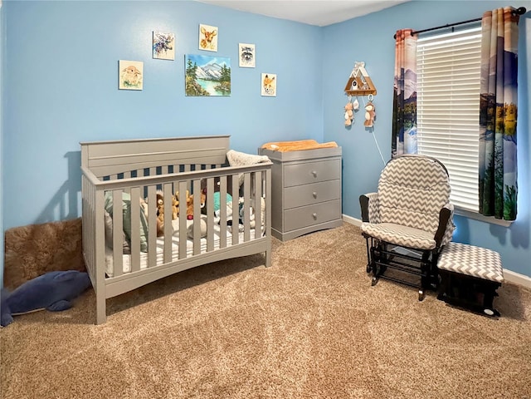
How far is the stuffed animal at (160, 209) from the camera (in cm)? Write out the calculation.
Endpoints: (159, 190), (160, 221)
True size ≈ 22.3 cm
Apparent size = √((160 - 159)² + (221 - 190)²) = 31 px
Focal length ≈ 370 px
Depth = focal length × true size / apparent size = 370 × 22.3 / 31 = 266.2 cm
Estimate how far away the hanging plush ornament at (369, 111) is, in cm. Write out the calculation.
Endpoints: (370, 94), (369, 128)
True size ≈ 33.7 cm
Apparent size = √((370 - 369)² + (128 - 94)²) = 34 px
Depth = focal length × true size / apparent size = 370 × 33.7 / 34 = 366.7 cm
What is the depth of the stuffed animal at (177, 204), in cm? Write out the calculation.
Endpoints: (187, 190), (187, 218)
True size ≈ 22.3 cm
Apparent size = 218 - 190 = 28 px
Depth = focal length × true size / apparent size = 370 × 22.3 / 28 = 294.7 cm
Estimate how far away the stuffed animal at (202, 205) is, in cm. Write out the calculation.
Endpoints: (205, 189), (187, 219)
True size ≈ 28.4 cm
Apparent size = √((205 - 187)² + (219 - 189)²) = 35 px
Depth = focal length × true size / apparent size = 370 × 28.4 / 35 = 300.2 cm
